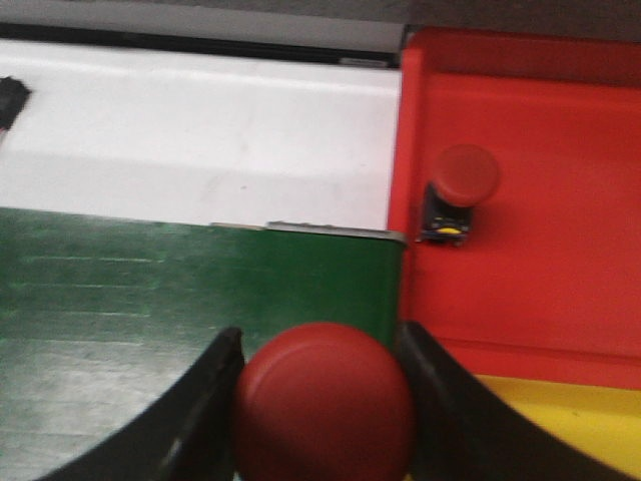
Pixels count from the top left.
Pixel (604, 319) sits 31.8 centimetres from the camera.
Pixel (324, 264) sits 26.8 centimetres from the camera.
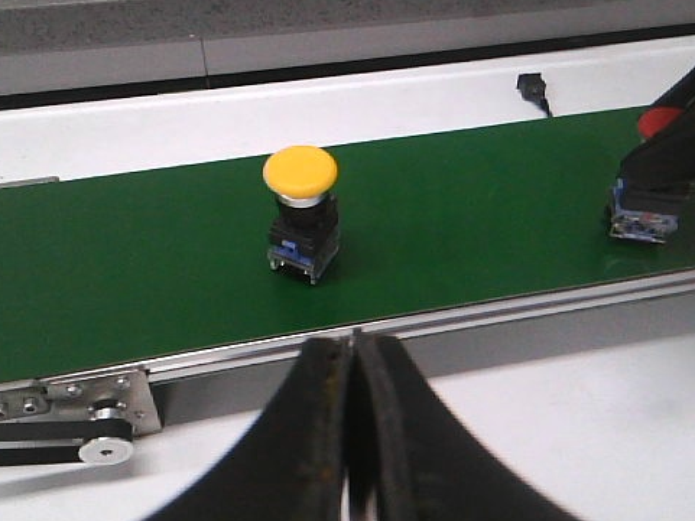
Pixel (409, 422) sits 8.9 centimetres from the camera.
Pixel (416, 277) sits 41.2 centimetres from the camera.
